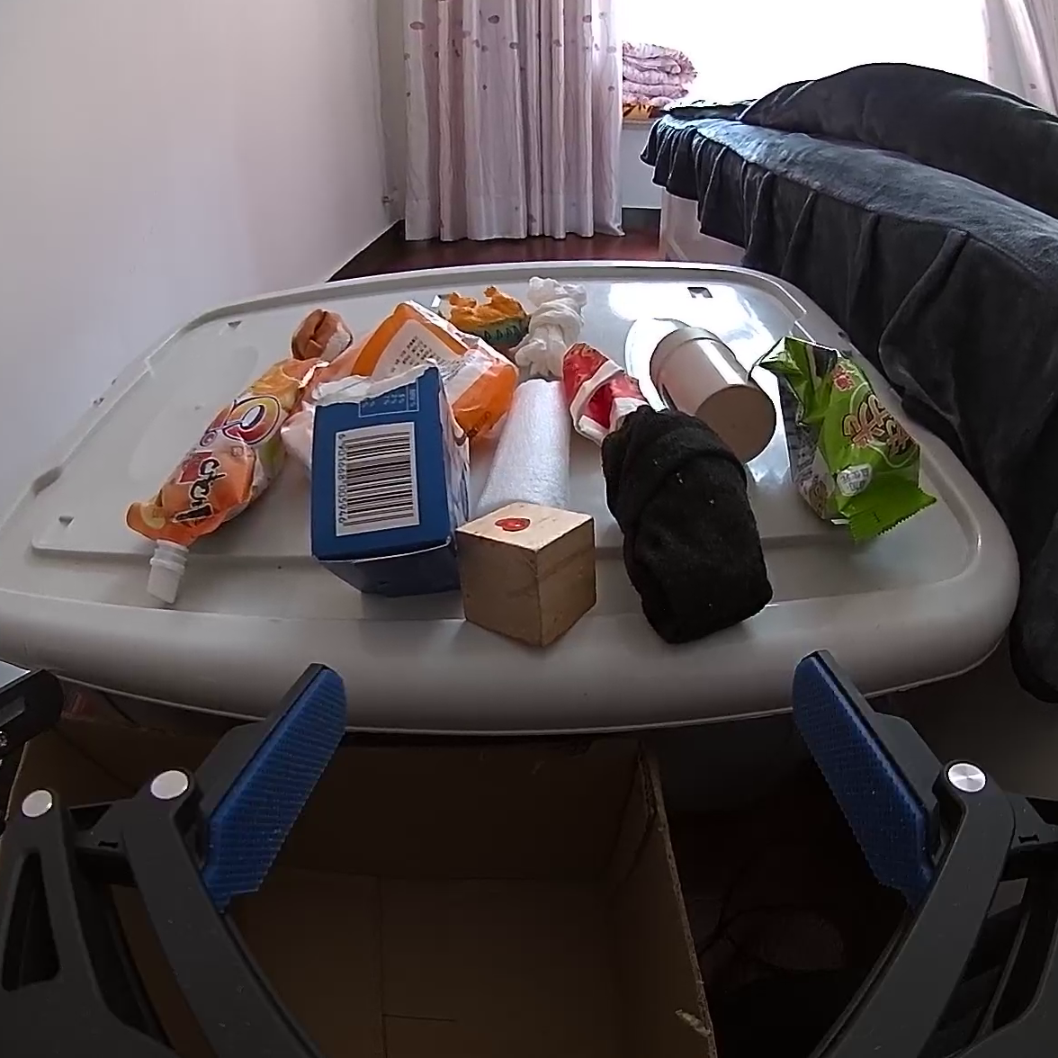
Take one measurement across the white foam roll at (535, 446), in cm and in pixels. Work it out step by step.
Actual size ≈ 3.4 cm
Endpoints: (496, 445), (569, 447)
Size in pixels = sqrt((569 - 496)^2 + (447 - 445)^2) = 73 px
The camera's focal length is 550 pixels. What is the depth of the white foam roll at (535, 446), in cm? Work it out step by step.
Distance from the camera = focal length * actual size / size in pixels = 550 * 3.4 / 73 = 25.6 cm
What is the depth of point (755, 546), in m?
0.180
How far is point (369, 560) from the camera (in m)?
0.171
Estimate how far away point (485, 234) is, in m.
1.869
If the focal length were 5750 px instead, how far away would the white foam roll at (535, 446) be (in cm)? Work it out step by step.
Distance from the camera = focal length * actual size / size in pixels = 5750 * 3.4 / 73 = 267.8 cm
